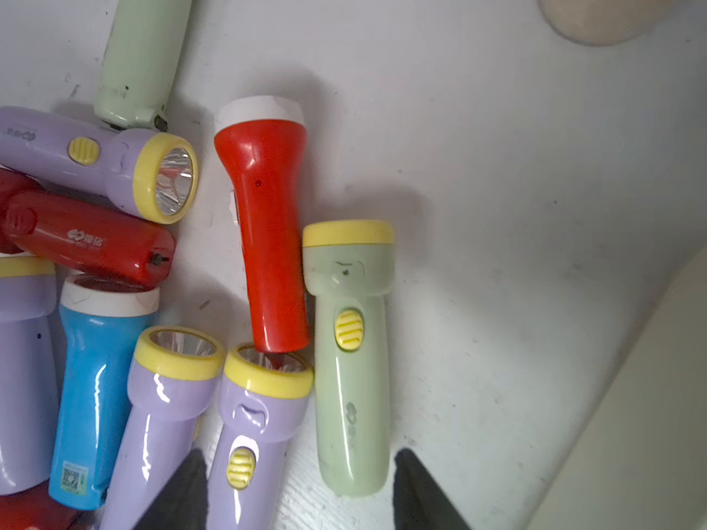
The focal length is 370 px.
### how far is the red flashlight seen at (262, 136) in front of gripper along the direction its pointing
about 11.7 centimeters

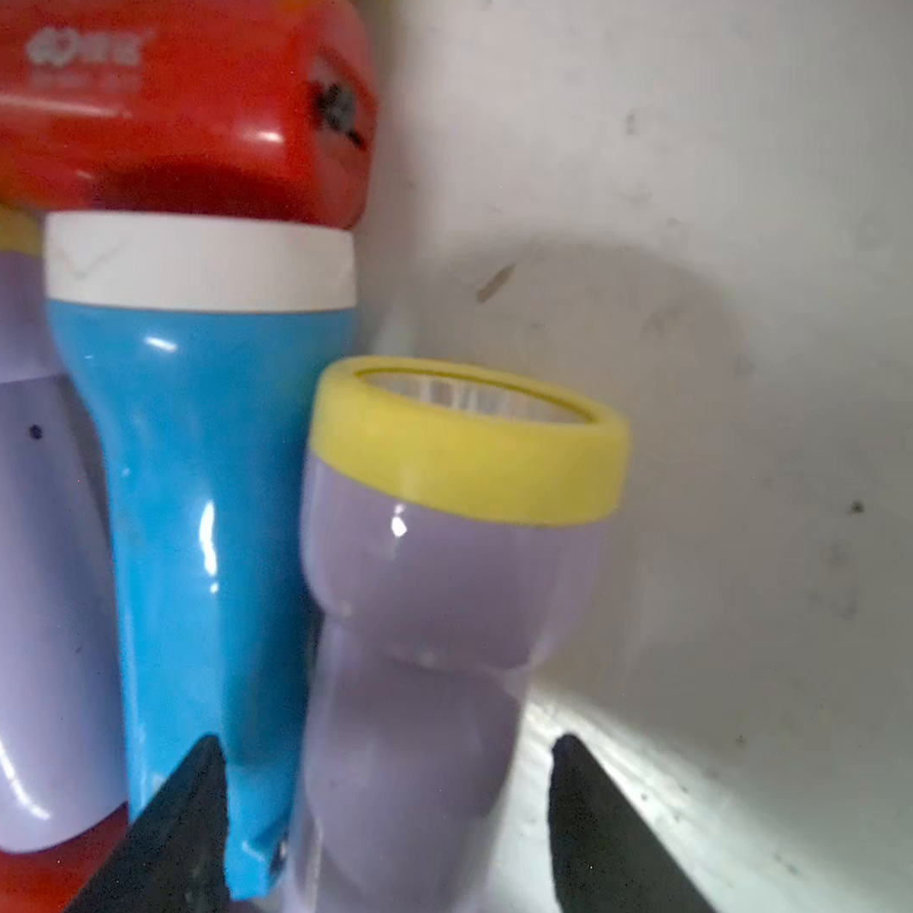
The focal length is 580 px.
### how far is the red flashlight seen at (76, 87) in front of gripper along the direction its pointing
about 3.3 centimeters

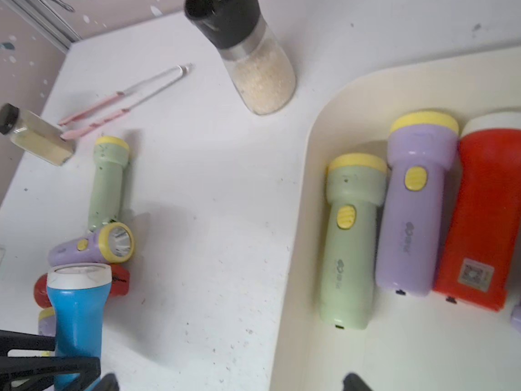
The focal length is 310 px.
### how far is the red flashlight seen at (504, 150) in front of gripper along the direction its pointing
about 12.8 centimeters

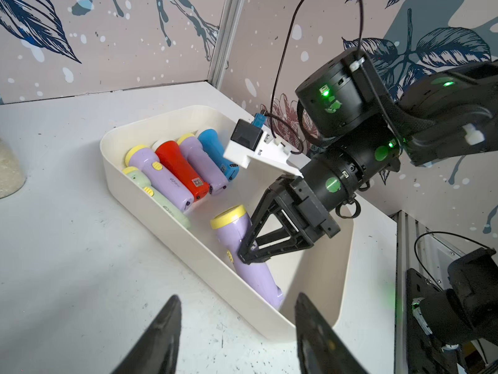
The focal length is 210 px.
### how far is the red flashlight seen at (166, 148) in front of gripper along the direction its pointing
about 28.3 centimeters

